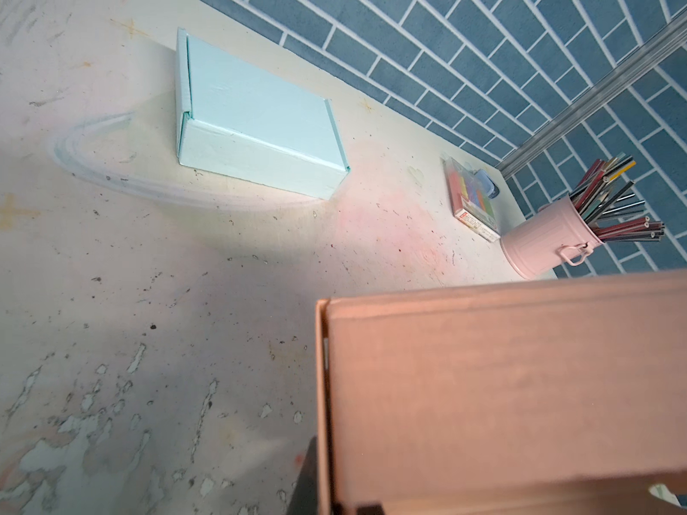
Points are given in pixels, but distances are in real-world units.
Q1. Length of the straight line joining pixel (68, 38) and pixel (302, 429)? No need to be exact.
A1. 34 centimeters

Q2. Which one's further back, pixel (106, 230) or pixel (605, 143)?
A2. pixel (605, 143)

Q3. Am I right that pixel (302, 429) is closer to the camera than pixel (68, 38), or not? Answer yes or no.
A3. yes

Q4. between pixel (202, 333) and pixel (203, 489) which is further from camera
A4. pixel (202, 333)

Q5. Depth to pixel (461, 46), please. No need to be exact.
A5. 55 centimeters

